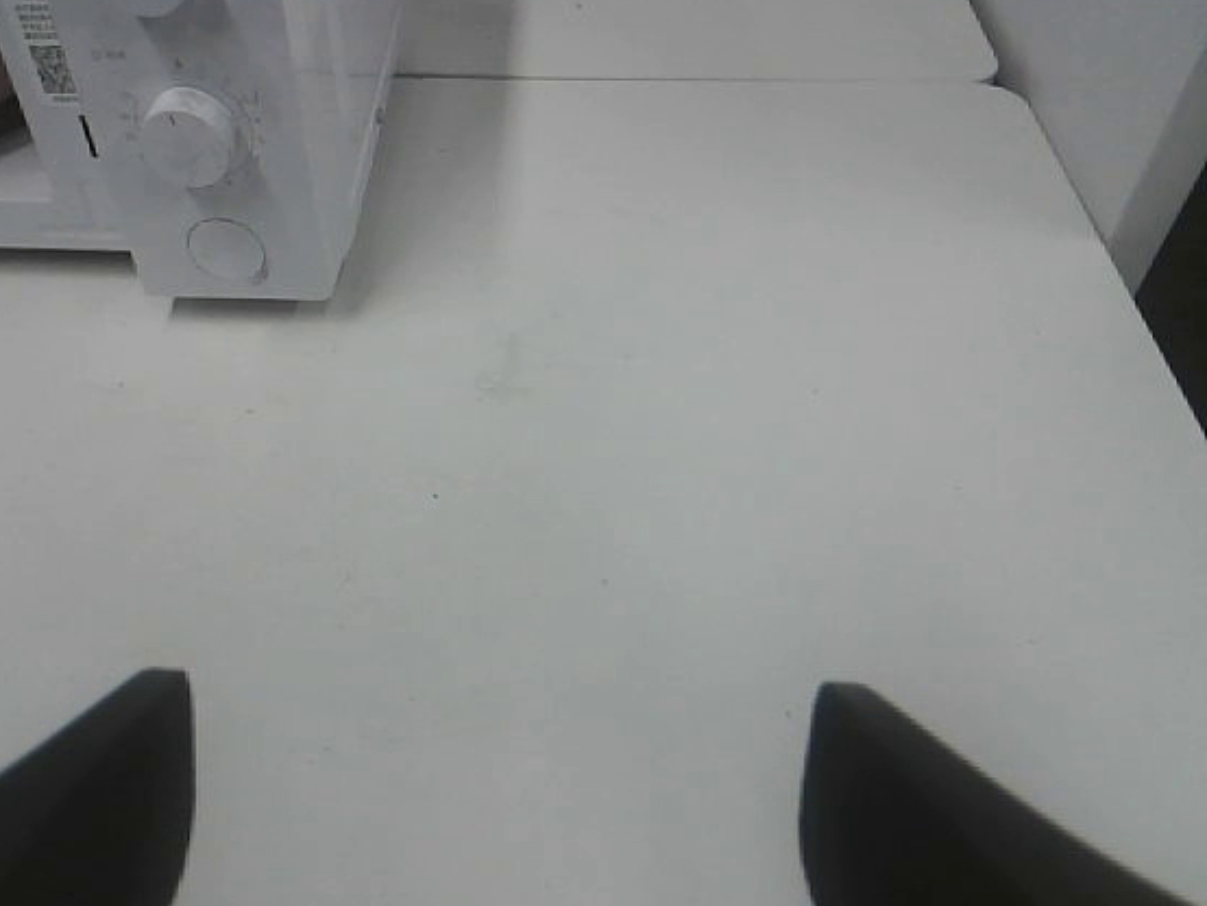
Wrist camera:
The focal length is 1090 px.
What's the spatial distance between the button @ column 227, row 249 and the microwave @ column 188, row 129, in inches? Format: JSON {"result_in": 2.9}
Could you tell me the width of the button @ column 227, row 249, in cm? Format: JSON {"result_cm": 3.6}
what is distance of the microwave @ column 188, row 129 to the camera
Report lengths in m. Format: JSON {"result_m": 0.445}
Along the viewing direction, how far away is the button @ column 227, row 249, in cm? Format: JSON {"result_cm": 50.9}
